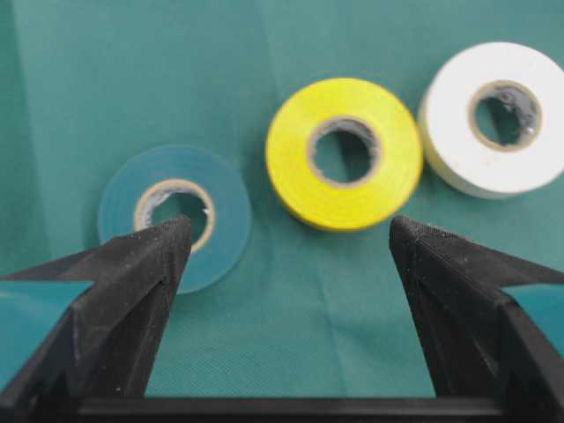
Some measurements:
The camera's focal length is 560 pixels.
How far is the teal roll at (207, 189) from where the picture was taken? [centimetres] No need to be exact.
Its depth is about 27 cm.
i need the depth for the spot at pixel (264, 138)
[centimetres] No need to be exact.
It's roughly 29 cm from the lens.
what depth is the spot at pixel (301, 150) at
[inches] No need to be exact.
The depth is 11 in.
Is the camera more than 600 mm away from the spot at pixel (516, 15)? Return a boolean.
False
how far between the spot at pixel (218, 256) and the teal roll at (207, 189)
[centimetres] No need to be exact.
About 3 cm apart.
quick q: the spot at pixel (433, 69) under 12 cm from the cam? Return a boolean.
False
